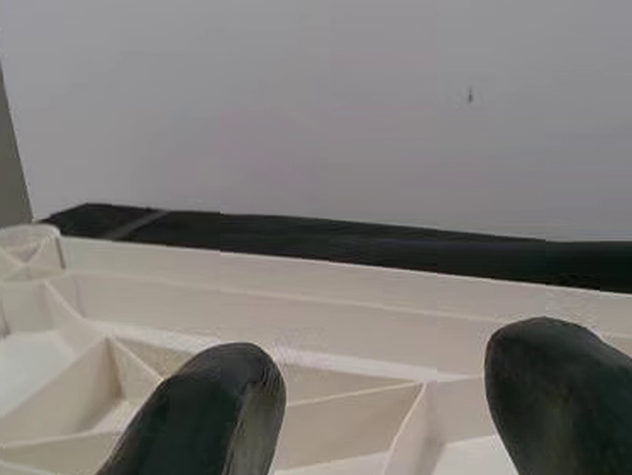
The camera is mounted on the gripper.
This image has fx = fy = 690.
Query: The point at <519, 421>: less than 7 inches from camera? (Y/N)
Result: Y
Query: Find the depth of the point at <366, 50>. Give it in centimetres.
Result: 59.8 centimetres
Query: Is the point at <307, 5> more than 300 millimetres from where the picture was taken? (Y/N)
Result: Y
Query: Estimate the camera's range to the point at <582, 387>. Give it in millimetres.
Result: 72 millimetres
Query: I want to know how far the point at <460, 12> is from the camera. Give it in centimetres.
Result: 55.6 centimetres
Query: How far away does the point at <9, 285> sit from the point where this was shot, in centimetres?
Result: 37.7 centimetres
